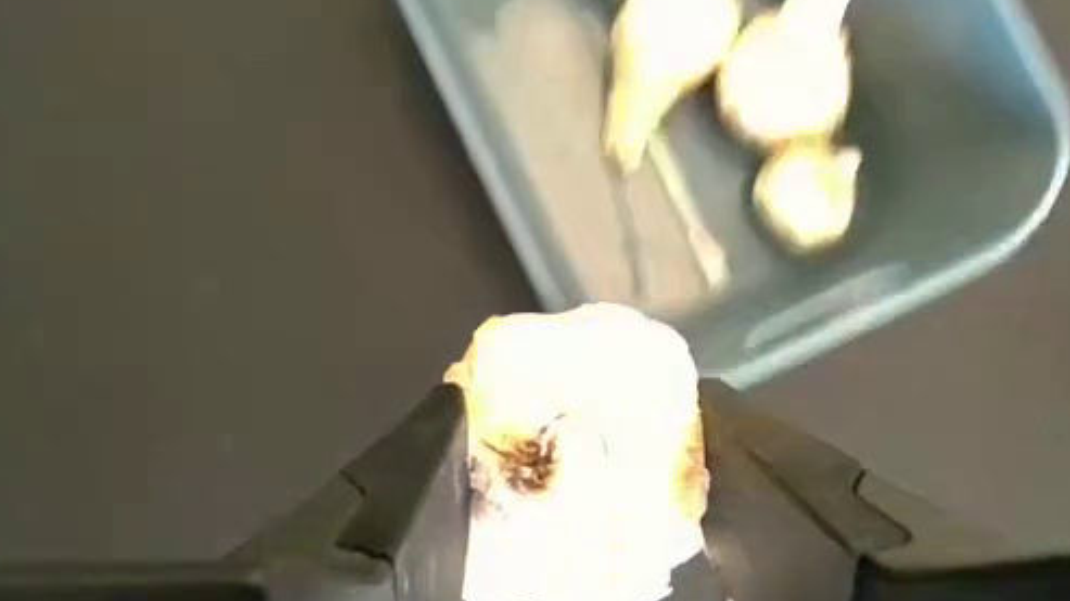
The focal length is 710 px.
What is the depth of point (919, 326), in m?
0.26
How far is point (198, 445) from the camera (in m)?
0.26
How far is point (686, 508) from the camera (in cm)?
9.4
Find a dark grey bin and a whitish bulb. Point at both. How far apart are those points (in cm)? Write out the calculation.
Dark grey bin: pixel (960, 120), depth ≈ 20.9 cm
Whitish bulb: pixel (676, 24), depth ≈ 22.9 cm
Difference in the image plane ≈ 8.8 cm
Depth difference = 22.9 − 20.9 = 2.0 cm
Distance = √(difference in the image plane² + depth difference²) = √(8.8² + 2.0²) = 9.0 cm
